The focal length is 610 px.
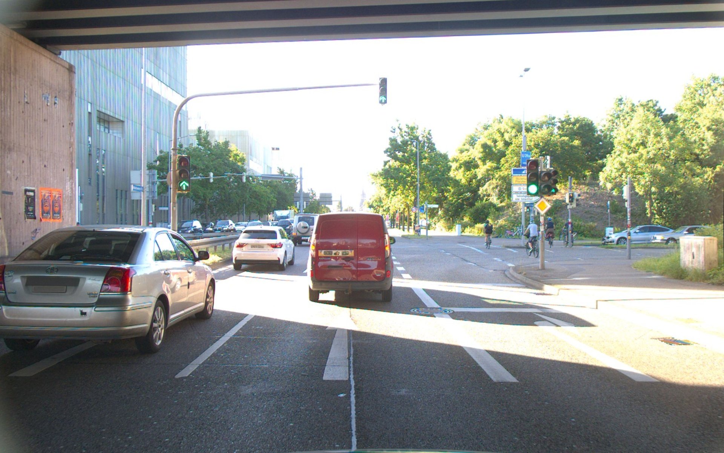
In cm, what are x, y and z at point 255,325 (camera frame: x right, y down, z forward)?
(-174, 151, 945)

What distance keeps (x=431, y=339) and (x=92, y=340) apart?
4.26m

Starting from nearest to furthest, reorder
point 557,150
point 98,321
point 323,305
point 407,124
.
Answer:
1. point 98,321
2. point 323,305
3. point 557,150
4. point 407,124

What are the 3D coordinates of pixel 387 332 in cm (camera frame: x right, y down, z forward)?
(29, 153, 888)

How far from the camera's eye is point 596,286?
1416 cm

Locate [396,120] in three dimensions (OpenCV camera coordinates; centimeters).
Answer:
(328, -1107, 6925)

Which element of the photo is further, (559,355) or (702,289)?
(702,289)

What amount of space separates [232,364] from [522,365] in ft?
10.7

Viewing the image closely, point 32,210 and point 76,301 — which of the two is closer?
point 76,301

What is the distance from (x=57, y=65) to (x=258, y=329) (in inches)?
313

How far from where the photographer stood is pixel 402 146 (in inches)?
2640

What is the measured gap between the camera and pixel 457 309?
11373 millimetres

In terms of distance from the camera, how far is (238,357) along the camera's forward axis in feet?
23.4

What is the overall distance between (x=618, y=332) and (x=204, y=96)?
15.3 meters

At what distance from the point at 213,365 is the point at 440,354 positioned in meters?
2.66

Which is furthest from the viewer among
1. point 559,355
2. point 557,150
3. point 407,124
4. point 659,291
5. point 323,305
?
point 407,124

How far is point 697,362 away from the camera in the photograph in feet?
23.2

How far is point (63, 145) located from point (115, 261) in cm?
805

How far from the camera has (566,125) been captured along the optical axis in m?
77.9

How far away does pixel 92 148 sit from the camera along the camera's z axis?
60698mm

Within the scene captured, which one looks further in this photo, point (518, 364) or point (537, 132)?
point (537, 132)

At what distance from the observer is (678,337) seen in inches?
345

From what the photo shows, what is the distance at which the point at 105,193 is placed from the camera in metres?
63.8
